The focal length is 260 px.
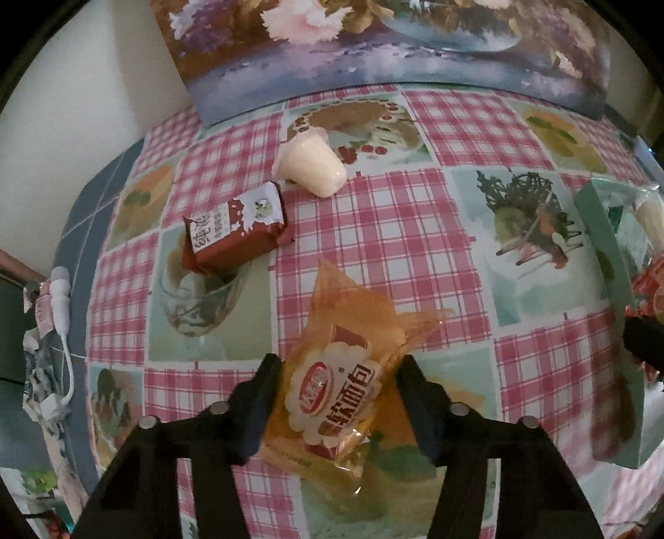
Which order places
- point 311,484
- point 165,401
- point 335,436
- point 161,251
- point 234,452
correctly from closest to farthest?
point 234,452
point 335,436
point 311,484
point 165,401
point 161,251

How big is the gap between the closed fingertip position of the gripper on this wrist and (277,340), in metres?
0.039

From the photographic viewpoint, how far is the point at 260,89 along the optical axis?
211 mm

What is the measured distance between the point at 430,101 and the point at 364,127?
0.272 feet

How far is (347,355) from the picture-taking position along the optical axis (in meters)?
0.096

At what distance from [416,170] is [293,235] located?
102 millimetres

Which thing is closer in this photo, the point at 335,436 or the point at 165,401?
the point at 335,436

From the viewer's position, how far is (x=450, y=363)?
0.410 ft

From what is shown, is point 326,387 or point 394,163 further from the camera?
point 394,163

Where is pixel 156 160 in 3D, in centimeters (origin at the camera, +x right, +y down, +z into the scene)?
(-24.4, -17.8, 24.9)

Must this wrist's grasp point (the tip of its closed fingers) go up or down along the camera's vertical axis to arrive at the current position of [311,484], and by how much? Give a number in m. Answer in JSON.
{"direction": "down", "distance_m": 0.077}

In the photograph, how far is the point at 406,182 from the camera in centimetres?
16.4

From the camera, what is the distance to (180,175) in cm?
21.9

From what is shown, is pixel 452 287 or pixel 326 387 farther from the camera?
pixel 452 287

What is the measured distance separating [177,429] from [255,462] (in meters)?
0.084

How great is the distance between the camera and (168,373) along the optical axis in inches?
5.99

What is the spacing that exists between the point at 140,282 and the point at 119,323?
47 mm

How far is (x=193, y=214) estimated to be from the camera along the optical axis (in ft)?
0.633

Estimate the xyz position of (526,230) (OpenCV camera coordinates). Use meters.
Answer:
(0.133, -0.043, 0.138)

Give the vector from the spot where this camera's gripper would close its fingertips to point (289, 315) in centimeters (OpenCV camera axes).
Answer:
(-2.7, -2.0, 1.9)

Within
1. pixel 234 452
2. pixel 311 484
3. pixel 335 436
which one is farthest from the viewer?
pixel 311 484

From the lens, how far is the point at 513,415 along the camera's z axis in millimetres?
108

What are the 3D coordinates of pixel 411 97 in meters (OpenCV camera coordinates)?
(0.077, -0.196, 0.194)

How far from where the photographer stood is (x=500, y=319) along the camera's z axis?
12.6 centimetres

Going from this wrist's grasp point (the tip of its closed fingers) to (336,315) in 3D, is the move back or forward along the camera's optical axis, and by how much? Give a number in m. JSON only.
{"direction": "back", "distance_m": 0.026}

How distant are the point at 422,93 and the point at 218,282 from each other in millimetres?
266
